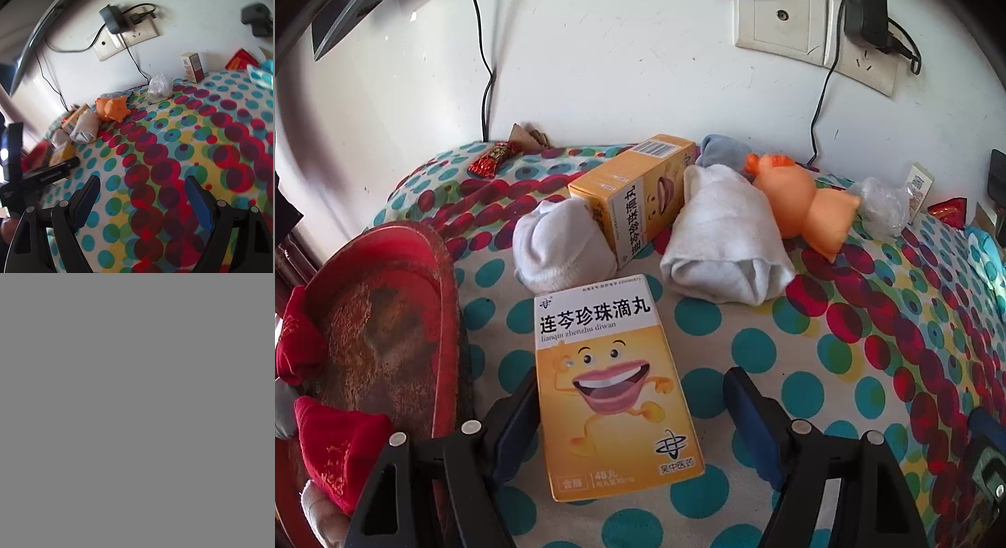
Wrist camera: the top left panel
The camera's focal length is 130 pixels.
**Checking: how far is the point at (148, 66) from my camera right now? Answer in a sentence.**
The point at (148, 66) sits 30.0 cm from the camera.

**Checking: how far is the point at (189, 95) from my camera right now? Answer in a sentence.**
The point at (189, 95) sits 22.0 cm from the camera.

**Checking: how far is the crumpled plastic bag near (159, 86) from my camera right now? Answer in a sentence.**
The crumpled plastic bag near (159, 86) sits 23.5 cm from the camera.

**Checking: how far is the small brown box near (192, 67) from my camera right now? Answer in a sentence.**
The small brown box near (192, 67) sits 21.5 cm from the camera.

